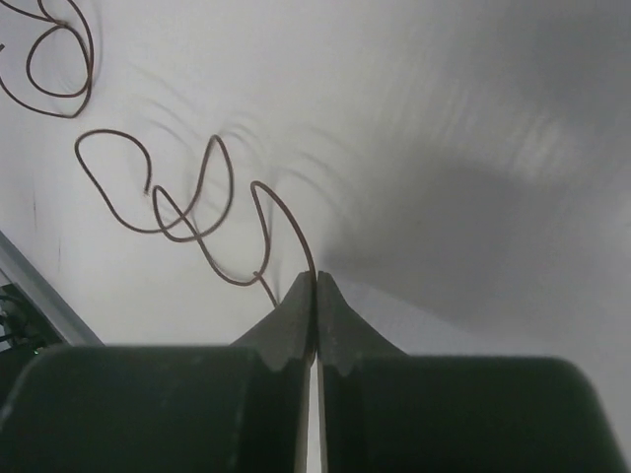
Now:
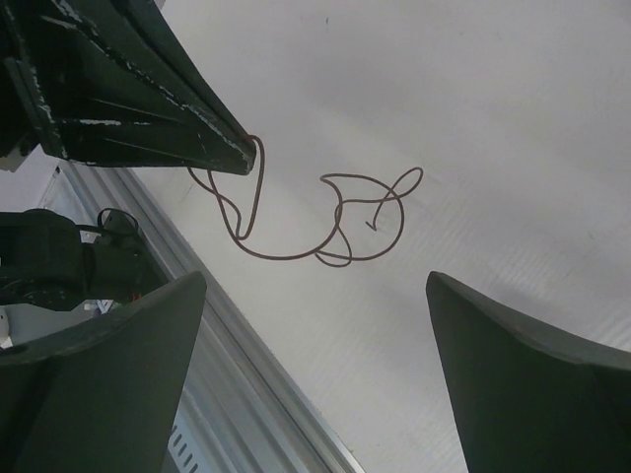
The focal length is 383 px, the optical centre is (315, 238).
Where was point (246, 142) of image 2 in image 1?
moved
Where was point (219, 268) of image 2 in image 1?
hidden
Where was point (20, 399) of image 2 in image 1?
on the gripper
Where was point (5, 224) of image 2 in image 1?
moved
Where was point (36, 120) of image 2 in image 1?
moved
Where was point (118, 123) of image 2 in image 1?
out of view
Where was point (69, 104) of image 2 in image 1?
moved
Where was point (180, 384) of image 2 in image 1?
on the gripper
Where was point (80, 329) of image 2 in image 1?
on the gripper
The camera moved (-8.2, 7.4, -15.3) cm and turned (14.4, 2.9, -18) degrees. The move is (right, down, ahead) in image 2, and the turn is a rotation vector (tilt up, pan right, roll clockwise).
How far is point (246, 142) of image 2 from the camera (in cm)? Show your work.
In image 1: it moved, so can't triangulate
Estimated depth ≈ 17.9 cm
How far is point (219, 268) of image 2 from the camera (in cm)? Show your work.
In image 1: hidden, so can't triangulate
Estimated depth ≈ 39.9 cm
